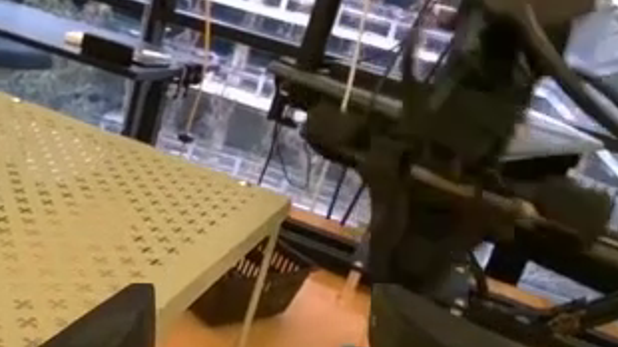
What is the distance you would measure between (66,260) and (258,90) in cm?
323.6

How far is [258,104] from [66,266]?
127.57 inches

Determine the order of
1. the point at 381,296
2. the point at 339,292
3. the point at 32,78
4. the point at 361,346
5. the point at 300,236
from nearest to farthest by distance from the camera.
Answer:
the point at 381,296 → the point at 361,346 → the point at 339,292 → the point at 300,236 → the point at 32,78

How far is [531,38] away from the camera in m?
0.372

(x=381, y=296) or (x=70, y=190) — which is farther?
(x=70, y=190)

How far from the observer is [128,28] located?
3.438m

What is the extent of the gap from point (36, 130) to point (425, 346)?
0.337 meters

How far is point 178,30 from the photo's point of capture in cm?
343.0

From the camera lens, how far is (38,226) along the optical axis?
0.830 feet

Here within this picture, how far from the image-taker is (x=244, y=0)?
337.9cm

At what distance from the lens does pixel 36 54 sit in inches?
105.62

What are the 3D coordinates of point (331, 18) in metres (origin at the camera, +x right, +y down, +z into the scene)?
(0.036, -0.283, 1.221)

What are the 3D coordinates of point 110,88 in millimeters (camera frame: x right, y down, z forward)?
(-992, -425, 3129)

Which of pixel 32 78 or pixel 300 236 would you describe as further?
pixel 32 78

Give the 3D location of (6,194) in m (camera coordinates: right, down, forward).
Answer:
(-0.136, 0.009, 0.273)

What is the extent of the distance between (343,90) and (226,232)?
2.692 ft

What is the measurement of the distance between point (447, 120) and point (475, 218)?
6.2 centimetres

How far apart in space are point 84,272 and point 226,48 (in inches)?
129.36

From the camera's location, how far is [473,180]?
0.407 m

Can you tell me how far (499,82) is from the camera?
40.9cm

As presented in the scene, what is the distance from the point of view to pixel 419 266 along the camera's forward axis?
420mm

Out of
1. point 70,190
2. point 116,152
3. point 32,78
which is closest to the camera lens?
point 70,190

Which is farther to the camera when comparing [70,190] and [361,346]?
[361,346]
